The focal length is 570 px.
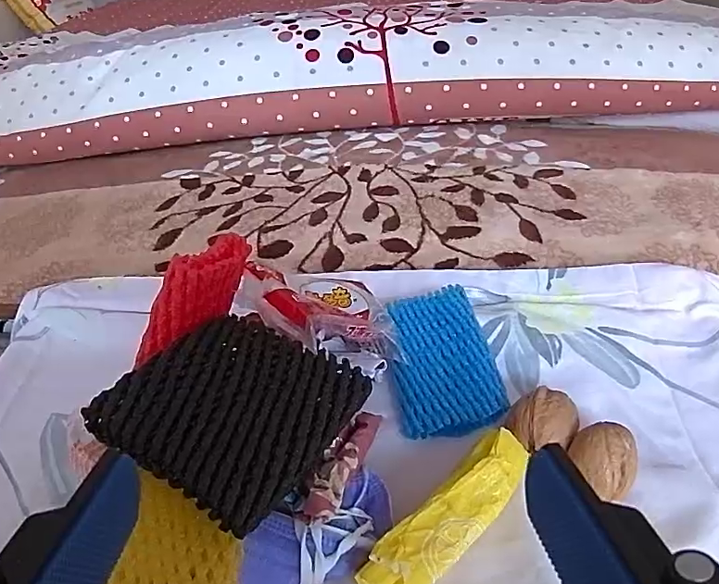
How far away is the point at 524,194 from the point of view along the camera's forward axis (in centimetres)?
45.8

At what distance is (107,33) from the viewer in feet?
3.850

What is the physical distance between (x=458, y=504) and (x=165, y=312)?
0.149 meters

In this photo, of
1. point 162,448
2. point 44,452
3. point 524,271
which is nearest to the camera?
point 162,448

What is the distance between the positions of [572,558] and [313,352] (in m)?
0.174

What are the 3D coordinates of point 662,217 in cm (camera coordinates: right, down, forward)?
(25.1, -6.3, 42.4)

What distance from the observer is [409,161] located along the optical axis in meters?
0.513

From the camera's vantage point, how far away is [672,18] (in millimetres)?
544

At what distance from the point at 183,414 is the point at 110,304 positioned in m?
0.204

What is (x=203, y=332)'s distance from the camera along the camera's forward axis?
242 mm

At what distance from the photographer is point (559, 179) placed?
1.570ft

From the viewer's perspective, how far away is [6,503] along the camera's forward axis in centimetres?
24.1

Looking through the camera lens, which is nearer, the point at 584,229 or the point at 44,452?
the point at 44,452

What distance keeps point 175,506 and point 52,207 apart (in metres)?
0.435

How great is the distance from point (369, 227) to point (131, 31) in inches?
42.89

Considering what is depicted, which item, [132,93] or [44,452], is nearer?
[44,452]

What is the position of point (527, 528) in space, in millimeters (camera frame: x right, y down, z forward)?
(74, 101, 225)

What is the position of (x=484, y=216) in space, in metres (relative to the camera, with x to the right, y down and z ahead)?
(0.097, -0.059, 0.436)

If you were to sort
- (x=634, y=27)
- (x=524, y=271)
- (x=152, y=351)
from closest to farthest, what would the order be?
(x=152, y=351)
(x=524, y=271)
(x=634, y=27)

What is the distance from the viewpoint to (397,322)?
309 mm

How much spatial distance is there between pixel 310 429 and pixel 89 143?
52.2 centimetres

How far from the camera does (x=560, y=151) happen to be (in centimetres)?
52.4

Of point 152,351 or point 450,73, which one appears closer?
point 152,351
